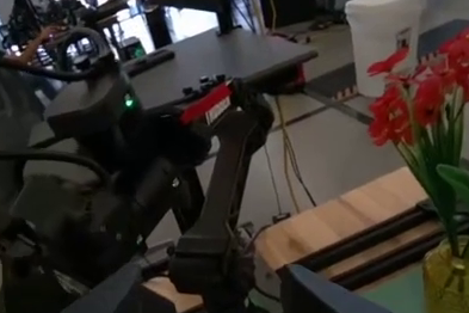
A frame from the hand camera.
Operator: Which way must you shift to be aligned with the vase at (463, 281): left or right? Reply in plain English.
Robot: To line up with the vase at (463, 281), the gripper must shift right.
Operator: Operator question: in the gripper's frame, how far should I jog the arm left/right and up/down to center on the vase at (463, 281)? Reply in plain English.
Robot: To line the gripper up with the vase at (463, 281) in its own frame, it should move 28.6 cm to the right and 15.3 cm down.
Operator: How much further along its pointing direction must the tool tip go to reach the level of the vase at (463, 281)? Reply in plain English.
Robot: Along where the gripper points, the separation between its tips and the vase at (463, 281) is 25.7 cm.
